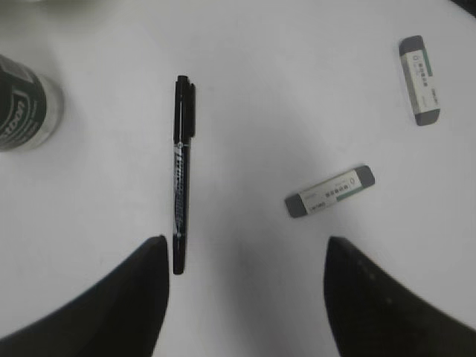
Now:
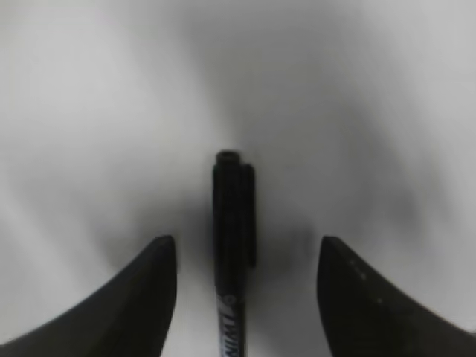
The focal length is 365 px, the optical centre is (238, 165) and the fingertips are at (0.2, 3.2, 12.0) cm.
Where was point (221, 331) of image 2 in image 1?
[174, 165]
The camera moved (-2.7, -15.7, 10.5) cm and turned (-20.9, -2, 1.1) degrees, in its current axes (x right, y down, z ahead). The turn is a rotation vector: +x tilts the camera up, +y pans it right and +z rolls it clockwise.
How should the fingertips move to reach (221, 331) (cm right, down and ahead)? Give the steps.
Match in image 1: (174, 165)
Lens distortion: small
With the camera's turn undone = (174, 165) rotated by (20.9, 2, -1.1) degrees = (182, 27)
Shift in y = 27 − 331 = -304 px
Pixels from centre = 27 − 165 = -138 px
Depth = (focal length × move down − pixels from centre × move ahead) / shift = (365 × (-15.7) − (-138) × 10.5) / (-304) = (-5730.5 − (-1449)) / (-304) = -4281.5 / (-304) = 14.1 cm
Right of the camera = (x − centre x) × depth / focal length = (221 − 238) × 14.1 / 365 = -0.7 cm
Down from the camera = (y − centre y) × depth / focal length = (331 − 165) × 14.1 / 365 = 6.4 cm
Offset = (right, down, depth) − fingertips = (-0.7, 6.4, 14.1) − (0.2, 3.2, 12.0) = (-0.9, 3.2, 2.1) cm
Between the fingers? no
